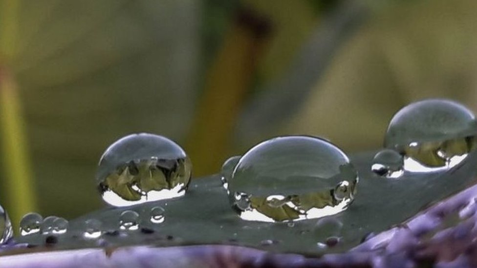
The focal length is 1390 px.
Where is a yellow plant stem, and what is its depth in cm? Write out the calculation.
Pixel: (226, 92)
Opposite edges: (196, 174), (252, 11)
Size in pixels = √((252 - 196)² + (174 - 11)²) = 172 px
Physical size ≈ 1.8 cm
Depth = focal length × physical size / size in pixels = 1390 × 1.8 / 172 = 14.5 cm
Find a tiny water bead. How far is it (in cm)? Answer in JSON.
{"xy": [292, 180], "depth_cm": 5.6}
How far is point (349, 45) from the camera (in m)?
0.170
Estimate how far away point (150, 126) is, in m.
0.167
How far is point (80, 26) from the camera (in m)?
0.159
